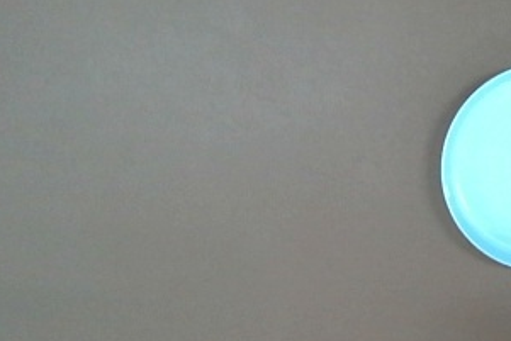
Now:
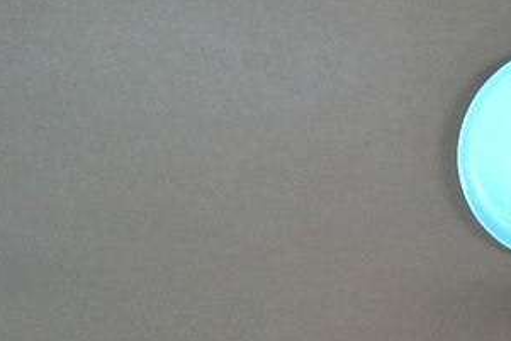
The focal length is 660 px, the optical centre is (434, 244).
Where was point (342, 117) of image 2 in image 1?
[330, 138]
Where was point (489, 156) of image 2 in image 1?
[472, 172]
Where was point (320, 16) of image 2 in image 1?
[307, 42]
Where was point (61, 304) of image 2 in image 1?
[63, 324]
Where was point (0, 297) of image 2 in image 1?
[4, 318]
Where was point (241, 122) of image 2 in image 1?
[235, 145]
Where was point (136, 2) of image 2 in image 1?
[134, 33]
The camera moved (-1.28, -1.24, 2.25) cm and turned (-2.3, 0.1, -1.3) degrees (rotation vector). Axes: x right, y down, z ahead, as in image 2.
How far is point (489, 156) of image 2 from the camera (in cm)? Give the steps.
Match in image 1: (472, 172)
Lens distortion: small
Corrected for the turn = (472, 172) rotated by (2.3, -0.1, 1.3) degrees = (473, 146)
Disparity in x = 473 − 489 = -16 px
Pixels from centre = 473 − 434 = 39 px
Depth = (focal length × move right − pixels from centre × move ahead) ÷ disparity = (660 × (-1.28) − 39 × 2.25) ÷ (-16) = (-844.8 − 87.75) ÷ (-16) = -932.55 ÷ (-16) = 58.3 cm
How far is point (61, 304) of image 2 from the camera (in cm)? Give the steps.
Match in image 1: (63, 324)
Lens distortion: small
Corrected for the turn = (63, 324) rotated by (2.3, -0.1, 1.3) degrees = (61, 289)
Disparity in y = 289 − 304 = -15 px
Pixels from centre = 289 − 244 = 45 px
Depth = (focal length × move down − pixels from centre × move ahead) ÷ disparity = (660 × (-1.24) − 45 × 2.25) ÷ (-15) = (-818.4 − 101.25) ÷ (-15) = -919.65 ÷ (-15) = 61.3 cm
